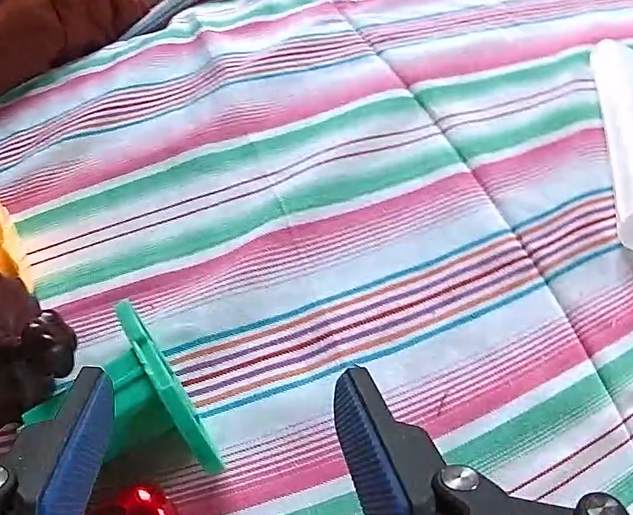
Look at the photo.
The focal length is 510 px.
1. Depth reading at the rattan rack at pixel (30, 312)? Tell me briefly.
I can't tell, because I don't see any rattan rack.
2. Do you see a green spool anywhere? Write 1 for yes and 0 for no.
1
